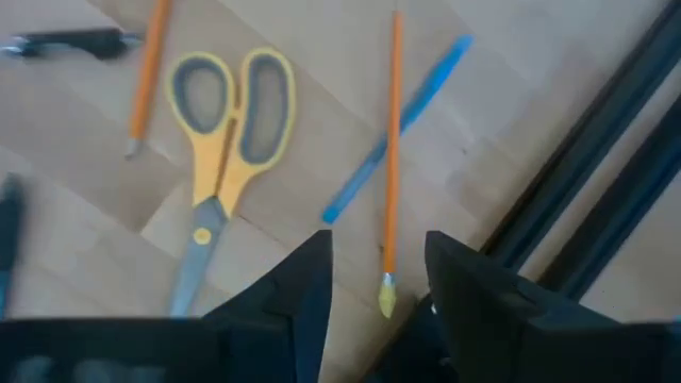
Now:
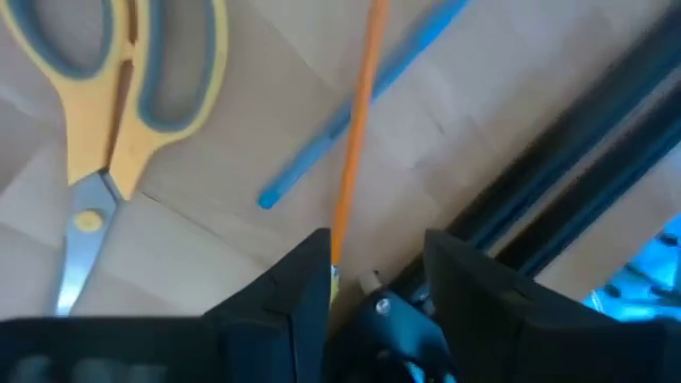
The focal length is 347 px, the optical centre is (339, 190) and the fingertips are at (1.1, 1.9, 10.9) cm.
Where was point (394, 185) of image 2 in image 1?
[432, 201]
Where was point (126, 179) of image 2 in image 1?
[228, 201]
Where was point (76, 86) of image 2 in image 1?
[202, 137]
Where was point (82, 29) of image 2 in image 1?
[208, 103]
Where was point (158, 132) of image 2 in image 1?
[250, 165]
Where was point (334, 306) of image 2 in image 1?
[394, 313]
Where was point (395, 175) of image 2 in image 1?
[433, 192]
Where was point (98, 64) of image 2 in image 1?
[216, 122]
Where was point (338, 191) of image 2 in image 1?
[385, 207]
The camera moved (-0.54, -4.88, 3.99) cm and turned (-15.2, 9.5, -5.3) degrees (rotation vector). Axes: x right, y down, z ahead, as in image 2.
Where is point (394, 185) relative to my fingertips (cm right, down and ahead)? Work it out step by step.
In image 1: (432, 201)
Lens distortion: small
With the camera's turn undone = (432, 201) rotated by (15.2, -9.5, 5.3) degrees = (377, 114)
Shift in y = 114 - 185 = -71 px
Pixels from centre = 114 - 190 = -76 px
Depth = (focal length · move down - pixels from centre · move ahead) / shift = (347 · (-4.88) - (-76) · 3.99) / (-71) = (-1693.36 - (-303.24)) / (-71) = -1390.12 / (-71) = 19.6 cm
Right of the camera = (x - centre x) · depth / focal length = (394 - 339) · 19.6 / 347 = 3.1 cm
Down from the camera = (y - centre y) · depth / focal length = (185 - 190) · 19.6 / 347 = -0.3 cm
Offset = (right, down, depth) - fingertips = (3.1, -0.3, 19.6) - (1.1, 1.9, 10.9) = (2.0, -2.2, 8.7) cm
Would the fingertips close on that exact spot? no
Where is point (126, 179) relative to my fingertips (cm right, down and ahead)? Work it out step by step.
In image 1: (228, 201)
Lens distortion: small
With the camera's turn undone = (228, 201) rotated by (15.2, -9.5, 5.3) degrees = (159, 90)
Shift in y = 90 - 179 = -89 px
Pixels from centre = 90 - 190 = -100 px
Depth = (focal length · move down - pixels from centre · move ahead) / shift = (347 · (-4.88) - (-100) · 3.99) / (-89) = (-1693.36 - (-399)) / (-89) = -1294.36 / (-89) = 14.5 cm
Right of the camera = (x - centre x) · depth / focal length = (126 - 339) · 14.5 / 347 = -8.9 cm
Down from the camera = (y - centre y) · depth / focal length = (179 - 190) · 14.5 / 347 = -0.5 cm
Offset = (right, down, depth) - fingertips = (-8.9, -0.5, 14.5) - (1.1, 1.9, 10.9) = (-10.0, -2.4, 3.6) cm
Would the fingertips close on that exact spot? no
